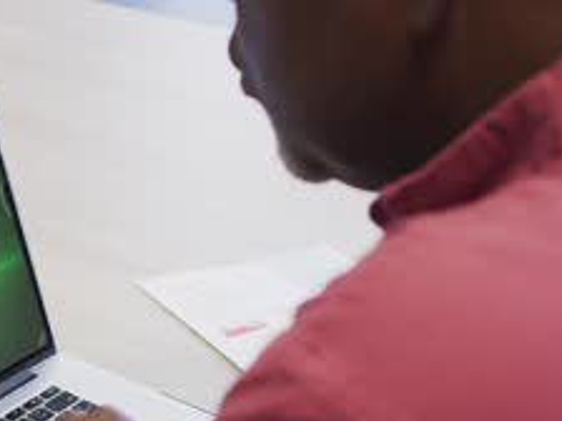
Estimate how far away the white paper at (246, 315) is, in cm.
189.6
